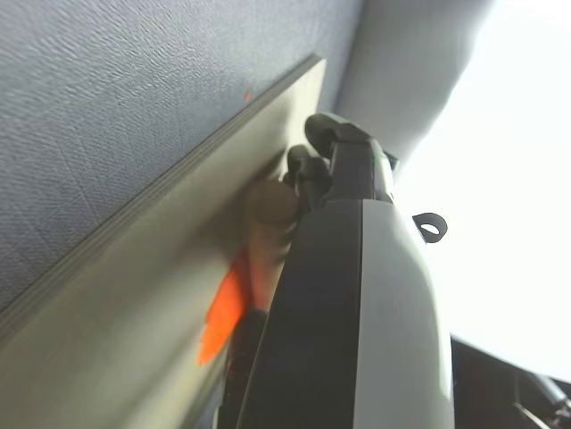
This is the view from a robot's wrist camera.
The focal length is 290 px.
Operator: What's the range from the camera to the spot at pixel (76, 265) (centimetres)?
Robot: around 7.2 cm
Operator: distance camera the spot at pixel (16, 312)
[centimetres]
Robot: around 6.6 cm
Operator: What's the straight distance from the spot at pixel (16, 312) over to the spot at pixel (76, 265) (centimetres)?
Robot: around 1.6 cm
